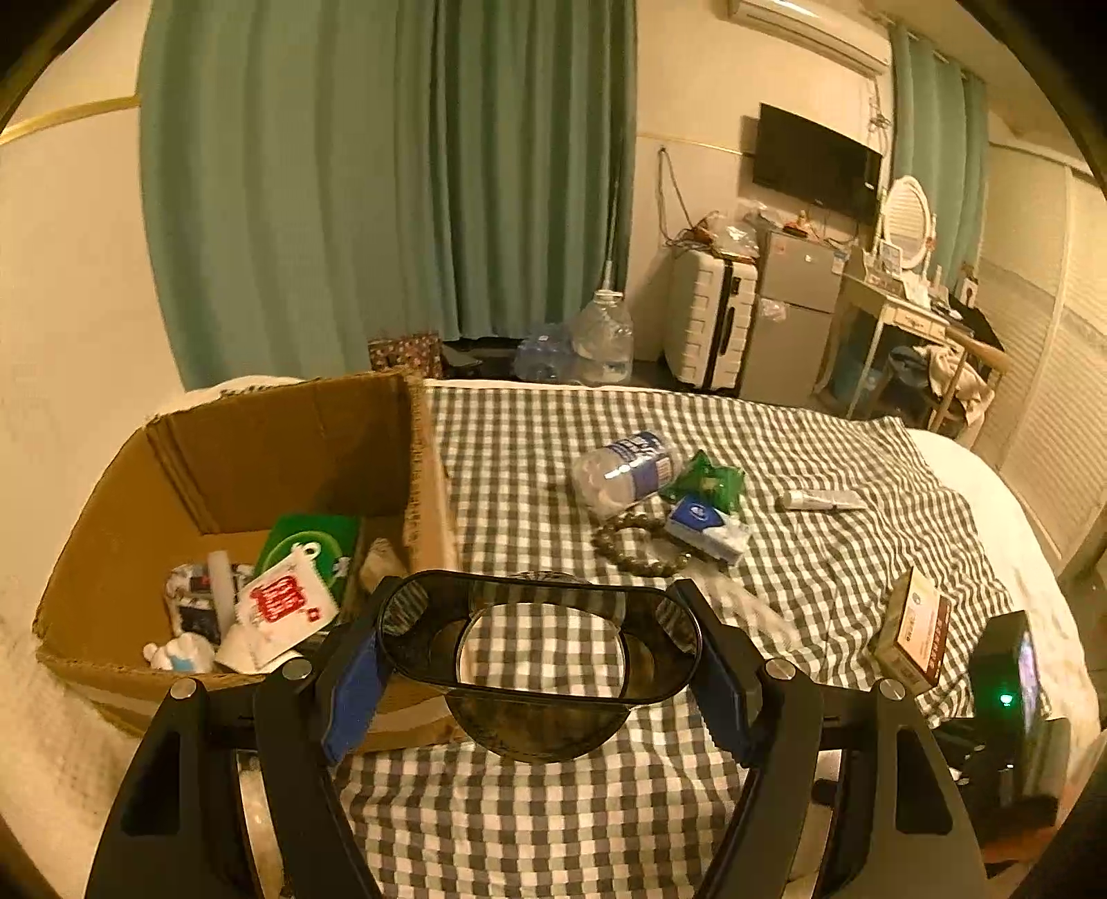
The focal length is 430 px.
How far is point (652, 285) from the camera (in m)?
1.85
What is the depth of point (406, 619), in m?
0.10
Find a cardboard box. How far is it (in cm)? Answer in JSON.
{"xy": [205, 478], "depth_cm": 29.8}
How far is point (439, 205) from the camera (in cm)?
167.6
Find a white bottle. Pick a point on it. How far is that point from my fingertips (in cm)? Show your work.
Where the fingertips would meet: pixel (536, 584), depth ≈ 13.1 cm
White bottle: pixel (628, 469), depth ≈ 36.5 cm
Forward = object depth - fingertip depth = 36.5 - 13.1 = 23.4 cm
Right of the fingertips ≈ 8.0 cm
Down from the fingertips ≈ -3.7 cm
Total distance = √(forward² + right² + down²) = √(23.4² + 8.0² + (-3.7)²) = 25.0 cm
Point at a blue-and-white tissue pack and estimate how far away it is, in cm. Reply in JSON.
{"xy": [693, 523], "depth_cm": 34.5}
